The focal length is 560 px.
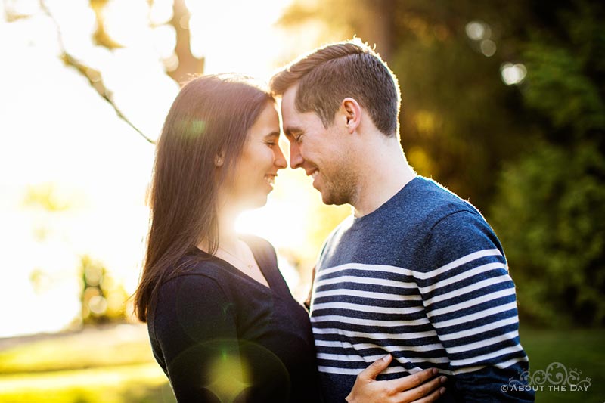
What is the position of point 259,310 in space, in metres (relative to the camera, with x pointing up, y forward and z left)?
(-0.46, 2.39, 0.18)

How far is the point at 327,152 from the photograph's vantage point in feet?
8.66

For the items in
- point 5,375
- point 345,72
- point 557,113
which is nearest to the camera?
point 345,72

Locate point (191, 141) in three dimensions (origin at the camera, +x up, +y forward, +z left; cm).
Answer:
(26, 249, 49)

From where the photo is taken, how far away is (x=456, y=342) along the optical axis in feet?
6.70

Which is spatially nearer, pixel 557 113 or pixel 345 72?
pixel 345 72

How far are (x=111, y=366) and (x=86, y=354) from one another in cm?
143

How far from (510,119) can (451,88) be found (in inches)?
58.7

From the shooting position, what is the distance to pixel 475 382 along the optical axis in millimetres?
2002

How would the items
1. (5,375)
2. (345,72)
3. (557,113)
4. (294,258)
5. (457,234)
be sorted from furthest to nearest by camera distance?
1. (294,258)
2. (557,113)
3. (5,375)
4. (345,72)
5. (457,234)

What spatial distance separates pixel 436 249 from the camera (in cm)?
210

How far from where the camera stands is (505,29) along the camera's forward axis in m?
12.3

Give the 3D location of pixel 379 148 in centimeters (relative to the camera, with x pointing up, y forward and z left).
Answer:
(24, 257, -35)

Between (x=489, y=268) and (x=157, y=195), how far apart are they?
1.44 meters

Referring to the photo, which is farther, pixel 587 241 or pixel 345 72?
pixel 587 241

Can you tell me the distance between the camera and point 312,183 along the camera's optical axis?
9.24 feet

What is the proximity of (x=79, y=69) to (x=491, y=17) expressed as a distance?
905 cm

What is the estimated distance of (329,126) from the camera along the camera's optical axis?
2633 mm

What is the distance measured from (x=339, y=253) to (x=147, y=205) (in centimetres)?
93

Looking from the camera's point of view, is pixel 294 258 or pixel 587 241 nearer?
pixel 587 241

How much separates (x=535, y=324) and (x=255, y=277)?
11.6 metres

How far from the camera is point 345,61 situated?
8.74 ft

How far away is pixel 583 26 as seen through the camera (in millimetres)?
10727
